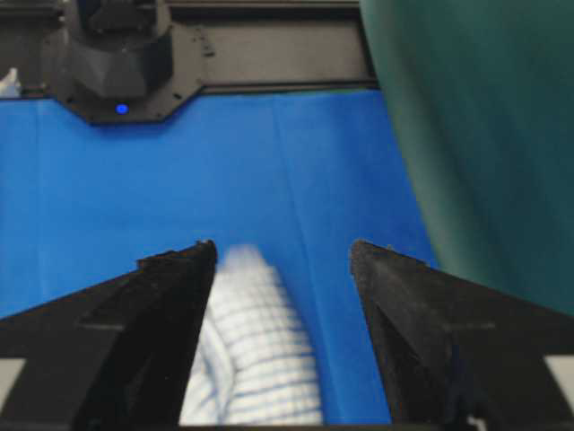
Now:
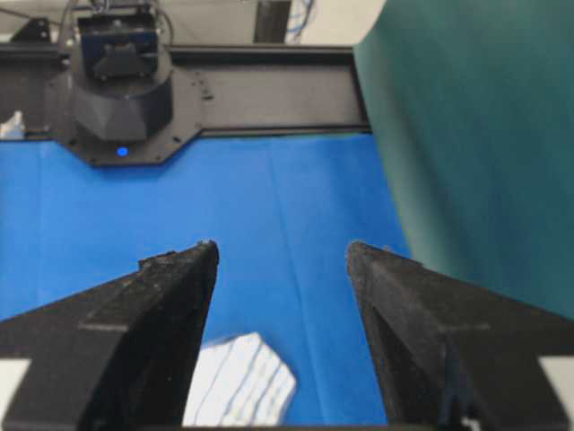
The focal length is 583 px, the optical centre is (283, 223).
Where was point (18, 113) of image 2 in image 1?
[13, 70]
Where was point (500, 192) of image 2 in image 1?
[513, 143]
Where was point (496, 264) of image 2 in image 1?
[509, 218]
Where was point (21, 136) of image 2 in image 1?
[17, 94]
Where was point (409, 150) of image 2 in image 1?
[418, 105]
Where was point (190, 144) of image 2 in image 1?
[191, 100]
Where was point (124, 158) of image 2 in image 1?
[123, 115]
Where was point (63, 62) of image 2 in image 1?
[59, 19]
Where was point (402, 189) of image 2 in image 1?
[411, 146]
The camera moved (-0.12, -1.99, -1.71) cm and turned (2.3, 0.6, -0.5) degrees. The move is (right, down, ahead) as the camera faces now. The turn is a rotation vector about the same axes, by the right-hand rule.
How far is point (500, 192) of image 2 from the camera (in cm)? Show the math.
Same point in image 1: (513, 143)
Lens distortion: small
Without the rotation = (513, 143) rotated by (-2.3, -0.6, 0.5) degrees = (506, 169)
Parallax in y = 169 − 192 = -23 px
Pixels from centre = 169 − 223 = -54 px
Depth = (focal length × move down − pixels from centre × move ahead) / parallax = (583 × (-1.99) − (-54) × (-1.71)) / (-23) = (-1160.17 − 92.34) / (-23) = -1252.51 / (-23) = 54.5 cm
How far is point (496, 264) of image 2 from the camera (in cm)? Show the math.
Same point in image 1: (509, 218)
Lens distortion: small
Without the rotation = (509, 218) rotated by (-2.3, -0.6, 0.5) degrees = (502, 243)
Parallax in y = 243 − 264 = -21 px
Pixels from centre = 243 − 223 = 20 px
Depth = (focal length × move down − pixels from centre × move ahead) / parallax = (583 × (-1.99) − 20 × (-1.71)) / (-21) = (-1160.17 − (-34.2)) / (-21) = -1125.97 / (-21) = 53.6 cm
